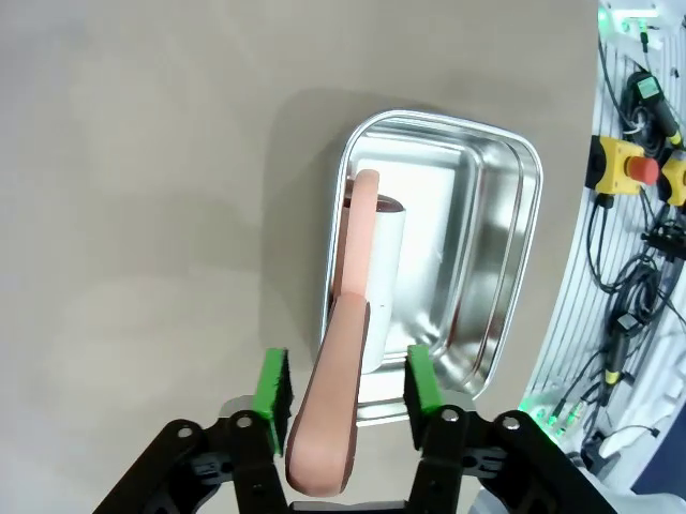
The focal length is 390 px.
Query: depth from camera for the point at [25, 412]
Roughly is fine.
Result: The point at [25, 412] sits about 0.21 metres away.
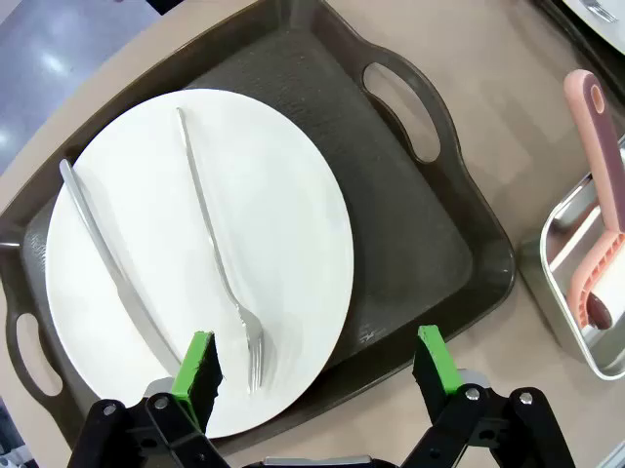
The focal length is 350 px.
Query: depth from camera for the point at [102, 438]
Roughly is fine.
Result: The point at [102, 438] sits about 0.07 metres away.
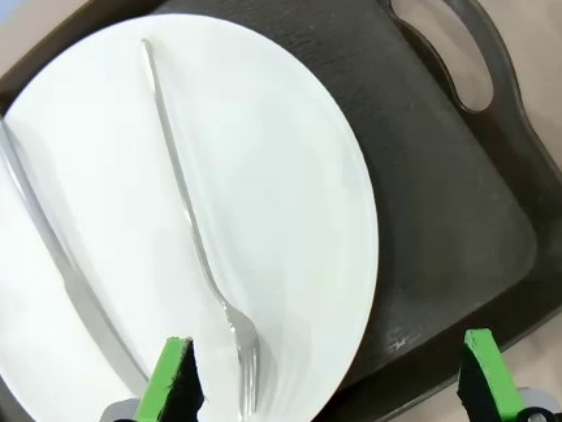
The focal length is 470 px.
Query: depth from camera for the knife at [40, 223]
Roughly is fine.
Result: The knife at [40, 223] sits about 0.25 metres away.
